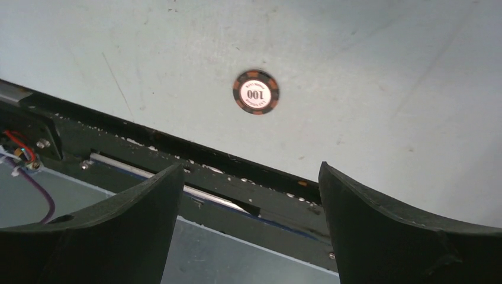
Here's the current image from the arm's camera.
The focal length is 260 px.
gripper pushed 180 millimeters where it points... still short of the chip @ column 255, row 85? Nope.
What lateral offset separates the chip @ column 255, row 85 from the gripper's fingertips? Answer in millimeters. Estimate: 4 millimeters to the right.
